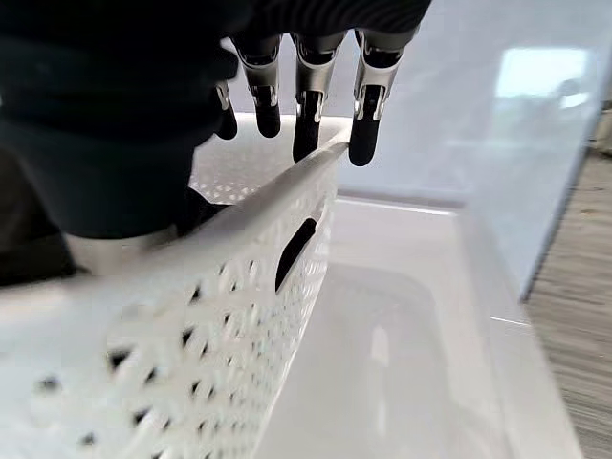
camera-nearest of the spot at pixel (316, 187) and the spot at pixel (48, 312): The spot at pixel (48, 312)
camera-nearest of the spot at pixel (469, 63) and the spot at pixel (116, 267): The spot at pixel (116, 267)
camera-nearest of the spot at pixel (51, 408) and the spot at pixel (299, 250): The spot at pixel (51, 408)
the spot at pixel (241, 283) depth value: 89mm
